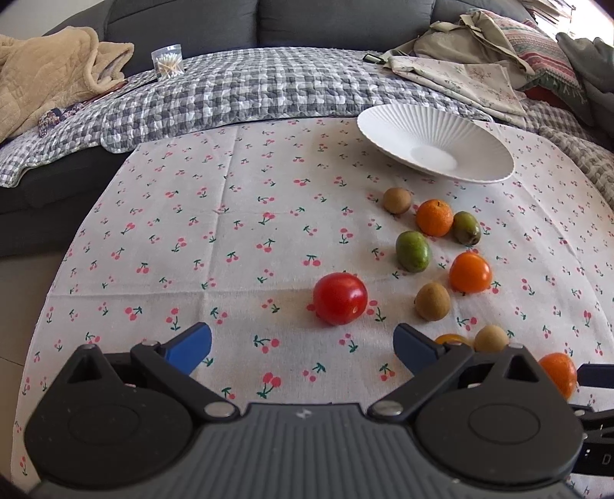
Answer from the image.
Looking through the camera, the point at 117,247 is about 25.4cm away.
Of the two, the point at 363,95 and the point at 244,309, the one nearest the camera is the point at 244,309.
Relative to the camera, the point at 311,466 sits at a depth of 4.3cm.
